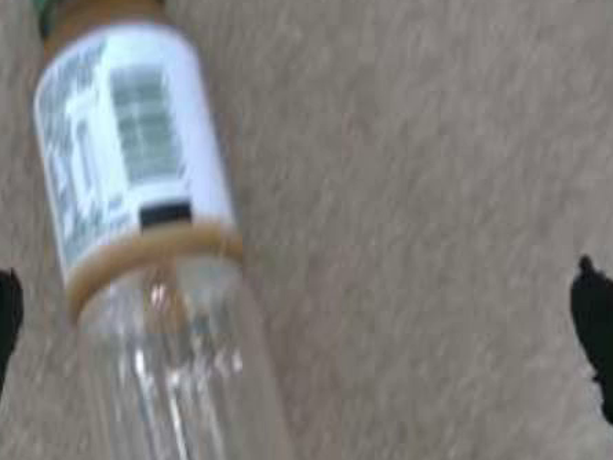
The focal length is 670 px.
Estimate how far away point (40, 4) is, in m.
0.196
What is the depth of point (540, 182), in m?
0.229
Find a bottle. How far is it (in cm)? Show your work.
Pixel: (168, 314)
Edges: (70, 308), (246, 276)
Apparent size = √((246 − 70)² + (308 − 276)²) = 179 px
Physical size ≈ 4.6 cm
Distance from the camera = focal length × physical size / apparent size = 670 × 4.6 / 179 = 17.2 cm
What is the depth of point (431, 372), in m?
0.214
